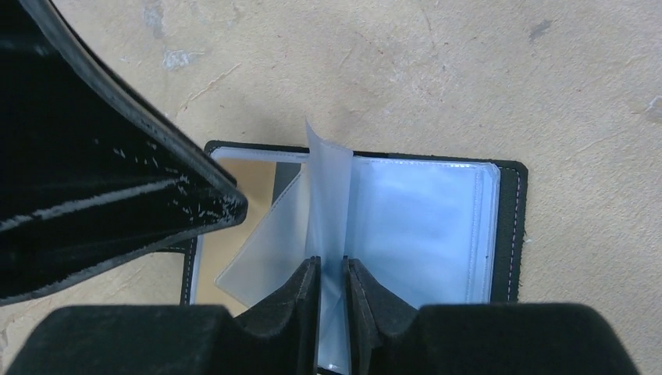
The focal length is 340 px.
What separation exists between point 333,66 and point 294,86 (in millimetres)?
23

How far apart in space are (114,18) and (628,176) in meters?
0.30

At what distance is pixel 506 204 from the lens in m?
0.14

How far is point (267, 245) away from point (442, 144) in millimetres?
94

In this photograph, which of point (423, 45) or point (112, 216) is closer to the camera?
point (112, 216)

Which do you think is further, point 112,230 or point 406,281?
point 406,281

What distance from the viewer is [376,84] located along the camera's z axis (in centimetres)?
16.5

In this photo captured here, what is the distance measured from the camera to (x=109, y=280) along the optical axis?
199mm

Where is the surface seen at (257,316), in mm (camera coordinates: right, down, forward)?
(-19, 30, 81)

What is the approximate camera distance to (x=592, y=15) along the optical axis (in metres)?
0.14

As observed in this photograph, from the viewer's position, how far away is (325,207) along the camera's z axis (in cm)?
15.5

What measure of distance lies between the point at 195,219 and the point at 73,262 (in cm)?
3.7

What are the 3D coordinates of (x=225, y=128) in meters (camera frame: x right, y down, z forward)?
(-0.062, -0.035, 0.187)

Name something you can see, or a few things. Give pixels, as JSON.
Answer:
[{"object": "yellowish-tan card", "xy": [230, 234]}]

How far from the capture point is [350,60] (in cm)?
17.0

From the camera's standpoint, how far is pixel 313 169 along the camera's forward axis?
15.8 centimetres

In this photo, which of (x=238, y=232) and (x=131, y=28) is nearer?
(x=238, y=232)

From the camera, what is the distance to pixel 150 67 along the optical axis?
0.21m
